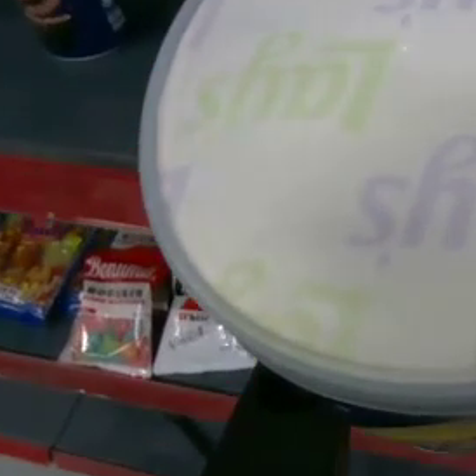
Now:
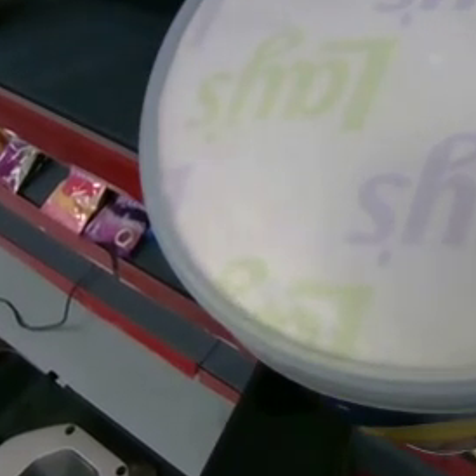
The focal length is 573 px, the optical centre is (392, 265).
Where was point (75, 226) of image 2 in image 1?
out of view
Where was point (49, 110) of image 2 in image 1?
out of view
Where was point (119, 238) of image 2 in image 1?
out of view
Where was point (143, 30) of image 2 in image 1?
out of view
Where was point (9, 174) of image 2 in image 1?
out of view
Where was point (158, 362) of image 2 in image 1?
out of view
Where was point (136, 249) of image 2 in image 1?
out of view
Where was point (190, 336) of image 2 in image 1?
[32, 418]
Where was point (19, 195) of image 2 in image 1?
out of view
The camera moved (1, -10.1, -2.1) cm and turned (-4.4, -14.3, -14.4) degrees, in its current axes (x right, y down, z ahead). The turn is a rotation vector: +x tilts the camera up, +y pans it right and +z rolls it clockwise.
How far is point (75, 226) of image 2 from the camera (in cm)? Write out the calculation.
In image 1: out of view, so can't triangulate
Depth by eye ≈ 98.2 cm
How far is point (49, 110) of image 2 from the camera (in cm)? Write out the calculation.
In image 1: out of view, so can't triangulate
Depth by eye ≈ 50.5 cm
